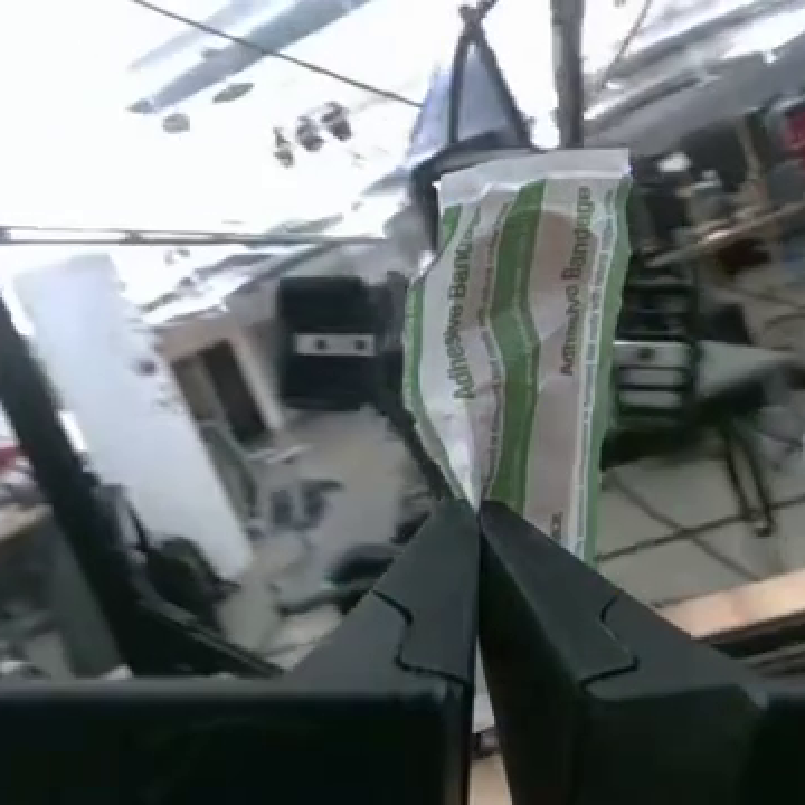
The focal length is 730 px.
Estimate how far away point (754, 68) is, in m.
3.698
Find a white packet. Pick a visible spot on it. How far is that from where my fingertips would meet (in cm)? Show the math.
Where the fingertips would meet: at (476, 526), depth ≈ 10.9 cm
White packet: at (510, 309), depth ≈ 11.5 cm
Ahead = object depth − fingertip depth = 11.5 − 10.9 = 0.6 cm
Right of the fingertips ≈ 0.6 cm
Down from the fingertips ≈ -3.3 cm
Total distance = √(ahead² + right² + down²) = √(0.6² + 0.6² + (-3.3)²) = 3.4 cm
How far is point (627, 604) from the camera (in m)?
0.072
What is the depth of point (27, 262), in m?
3.362
